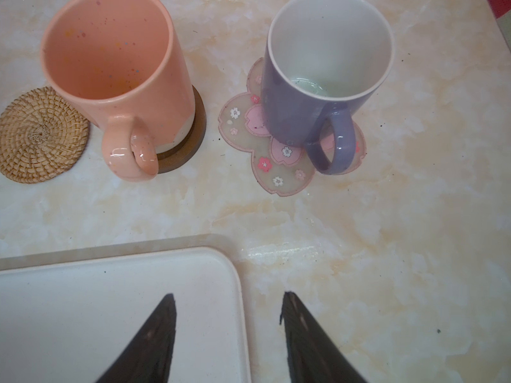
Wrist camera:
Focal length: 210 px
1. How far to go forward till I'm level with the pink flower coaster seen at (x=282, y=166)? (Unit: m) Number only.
0.145
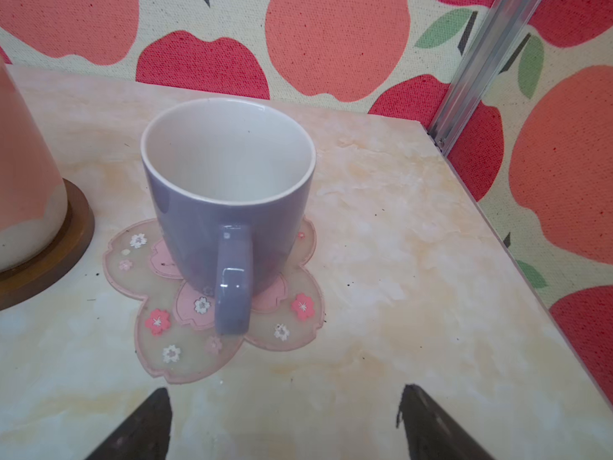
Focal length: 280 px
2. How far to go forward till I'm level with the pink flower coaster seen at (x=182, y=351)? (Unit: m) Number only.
0.058
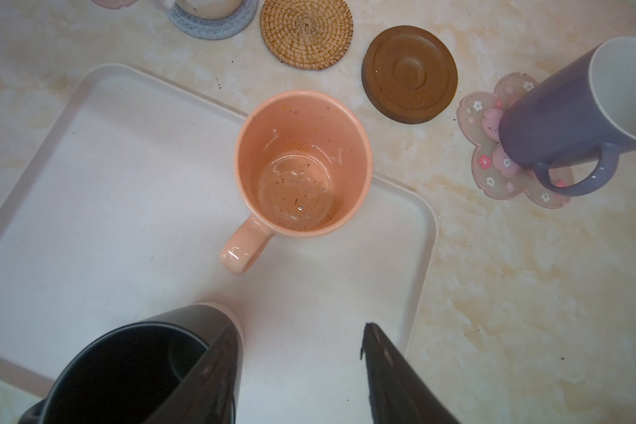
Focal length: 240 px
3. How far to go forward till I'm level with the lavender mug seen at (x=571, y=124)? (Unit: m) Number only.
0.149
